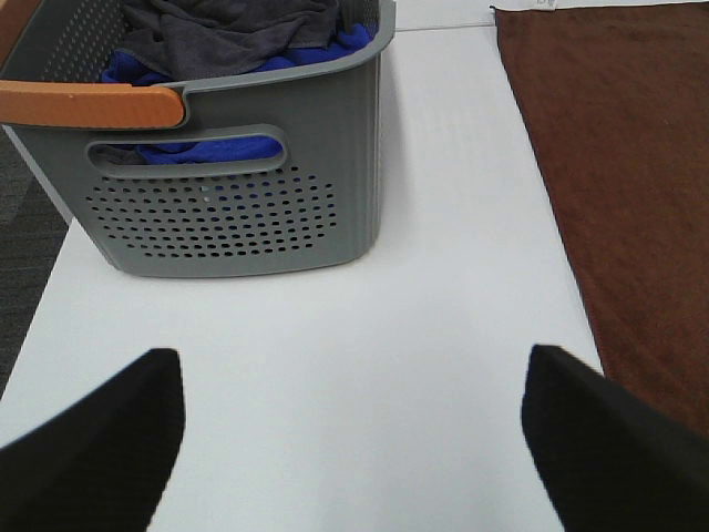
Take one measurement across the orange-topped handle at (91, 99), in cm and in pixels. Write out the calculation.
True size ≈ 2.5 cm
Opposite edges: (91, 129), (92, 84)
Size in the image = √((92 − 91)² + (129 − 84)²) = 45 px
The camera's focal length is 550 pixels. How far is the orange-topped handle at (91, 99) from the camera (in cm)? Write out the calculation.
Distance from the camera = focal length × true size / size in the image = 550 × 2.5 / 45 = 30.6 cm
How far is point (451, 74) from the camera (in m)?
0.616
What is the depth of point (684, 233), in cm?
44.8
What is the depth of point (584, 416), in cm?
9.5
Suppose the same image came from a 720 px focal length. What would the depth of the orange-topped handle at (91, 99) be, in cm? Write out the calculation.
Distance from the camera = focal length × true size / size in the image = 720 × 2.5 / 45 = 40.0 cm
